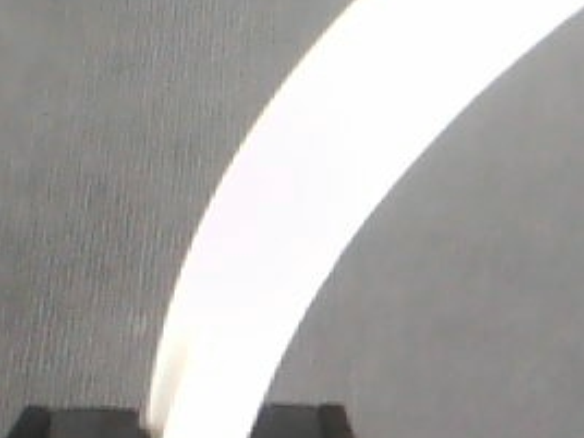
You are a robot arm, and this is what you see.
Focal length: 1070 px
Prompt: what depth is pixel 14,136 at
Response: 36.2 centimetres

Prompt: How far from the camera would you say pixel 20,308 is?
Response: 33.4 centimetres

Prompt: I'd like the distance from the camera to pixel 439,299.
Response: 37.0 centimetres

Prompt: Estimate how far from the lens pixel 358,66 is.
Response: 9.5 centimetres

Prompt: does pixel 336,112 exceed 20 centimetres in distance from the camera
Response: No

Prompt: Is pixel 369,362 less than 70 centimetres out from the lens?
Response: Yes

